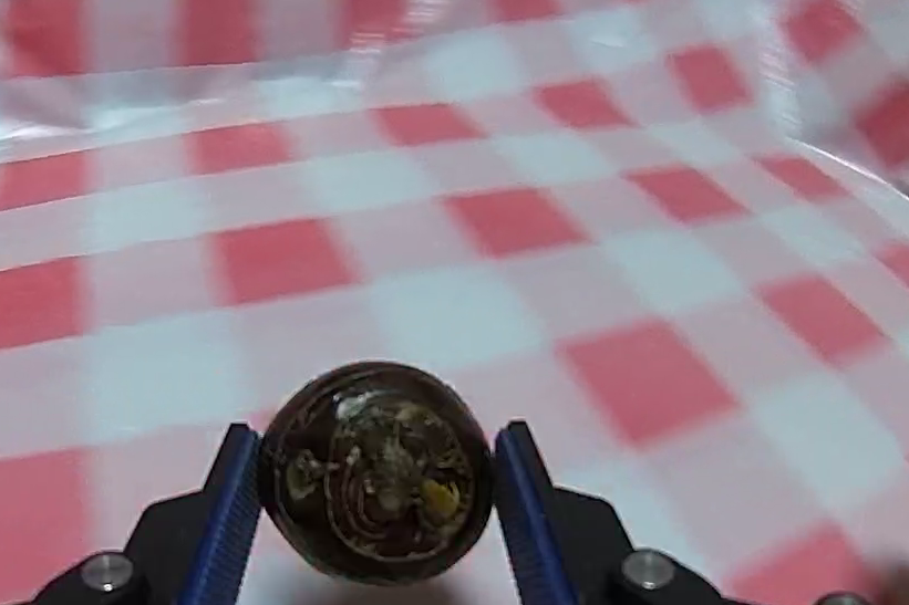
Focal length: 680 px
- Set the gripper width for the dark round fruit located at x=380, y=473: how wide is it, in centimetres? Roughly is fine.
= 4
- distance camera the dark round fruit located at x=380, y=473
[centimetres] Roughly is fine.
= 10
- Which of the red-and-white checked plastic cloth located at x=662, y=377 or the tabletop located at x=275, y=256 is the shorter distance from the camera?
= red-and-white checked plastic cloth
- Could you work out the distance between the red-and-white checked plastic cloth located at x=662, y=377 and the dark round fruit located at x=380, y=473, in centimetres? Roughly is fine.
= 17
